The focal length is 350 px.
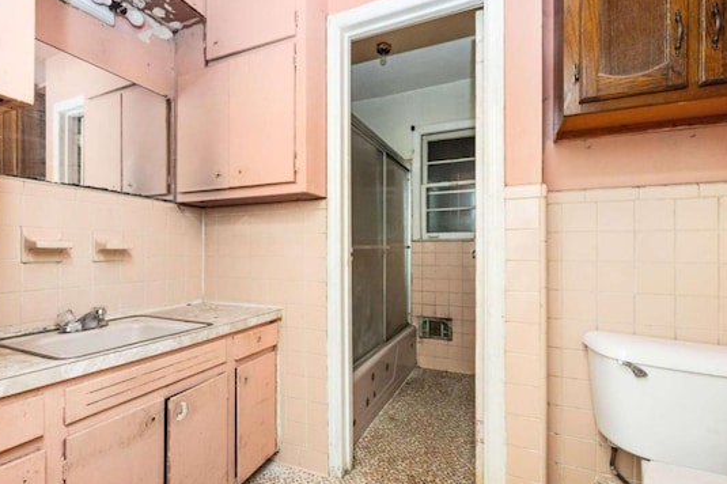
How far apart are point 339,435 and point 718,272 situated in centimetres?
163

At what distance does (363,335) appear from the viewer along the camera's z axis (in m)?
2.27

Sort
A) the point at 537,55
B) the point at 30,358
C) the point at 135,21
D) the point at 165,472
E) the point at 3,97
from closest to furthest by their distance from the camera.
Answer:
the point at 3,97, the point at 30,358, the point at 165,472, the point at 537,55, the point at 135,21

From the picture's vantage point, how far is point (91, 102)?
1505 millimetres

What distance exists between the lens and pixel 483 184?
1476mm

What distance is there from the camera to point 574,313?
1.40 m

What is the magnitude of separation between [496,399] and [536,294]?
1.44 feet

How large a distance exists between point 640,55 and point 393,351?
2135mm

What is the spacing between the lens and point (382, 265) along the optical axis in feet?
8.67

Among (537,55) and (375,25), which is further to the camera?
(375,25)

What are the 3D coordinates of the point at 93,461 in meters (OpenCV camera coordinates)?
(-0.76, 0.62, 0.93)

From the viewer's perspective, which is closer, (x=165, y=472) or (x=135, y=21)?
(x=165, y=472)

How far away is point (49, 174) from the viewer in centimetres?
132

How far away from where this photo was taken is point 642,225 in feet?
4.35

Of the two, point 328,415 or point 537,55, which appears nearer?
point 537,55

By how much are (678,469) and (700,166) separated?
3.24 ft

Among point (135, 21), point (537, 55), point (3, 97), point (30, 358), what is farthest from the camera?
point (135, 21)

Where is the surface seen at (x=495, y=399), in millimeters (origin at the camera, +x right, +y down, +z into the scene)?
(514, 619, 1369)

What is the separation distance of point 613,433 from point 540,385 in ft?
0.86

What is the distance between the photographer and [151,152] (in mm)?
1741

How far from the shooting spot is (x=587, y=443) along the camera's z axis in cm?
136

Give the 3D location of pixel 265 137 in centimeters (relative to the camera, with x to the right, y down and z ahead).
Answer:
(-45, -47, 160)

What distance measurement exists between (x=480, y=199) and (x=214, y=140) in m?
1.28
